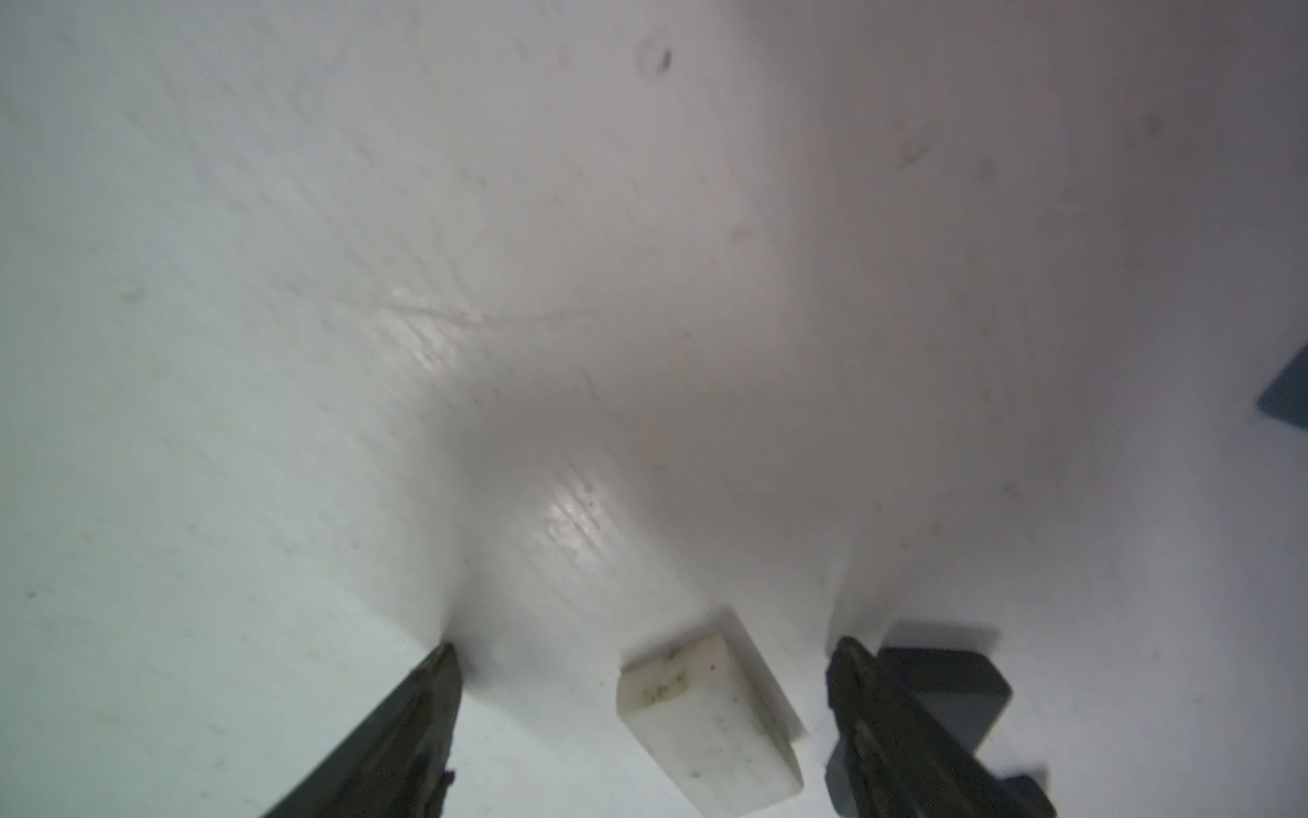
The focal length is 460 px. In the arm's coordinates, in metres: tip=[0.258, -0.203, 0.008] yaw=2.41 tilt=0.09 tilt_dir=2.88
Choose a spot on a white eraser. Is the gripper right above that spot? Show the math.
White eraser: at (708, 722)
Where the gripper would land: (647, 663)
Offset right in the picture: about 0.012 m
Offset up in the picture: about -0.008 m
Picture right, in the arm's axes = (cos(yaw), sin(yaw)) = (cos(2.41), sin(2.41)) = (-0.744, 0.668)
Picture up, in the arm's axes = (-sin(yaw), cos(yaw)) = (-0.668, -0.744)
Move = offset right * picture right + offset up * picture up = 0.012 * (-0.744, 0.668) + (-0.008) * (-0.668, -0.744) = (-0.004, 0.014) m
New position = tip + move = (0.258, -0.203) + (-0.004, 0.014) = (0.254, -0.189) m
Distance to move = sqrt((-0.004)^2 + 0.014^2) = 0.015 m
Lined up (within 0.02 m)? 0.015 < 0.02, so yes
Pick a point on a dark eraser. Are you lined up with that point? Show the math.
Dark eraser: at (950, 688)
Where the gripper would land: (647, 663)
Offset right in the picture: about 0.061 m
Offset up in the picture: about -0.003 m
Picture right, in the arm's axes = (cos(yaw), sin(yaw)) = (cos(2.41), sin(2.41)) = (-0.744, 0.668)
Picture up, in the arm's axes = (-sin(yaw), cos(yaw)) = (-0.668, -0.744)
Move = offset right * picture right + offset up * picture up = 0.061 * (-0.744, 0.668) + (-0.003) * (-0.668, -0.744) = (-0.043, 0.043) m
New position = tip + move = (0.258, -0.203) + (-0.043, 0.043) = (0.215, -0.160) m
Distance to move = sqrt((-0.043)^2 + 0.043^2) = 0.061 m
Lined up (within 0.02 m)? 0.061 >= 0.02, so no
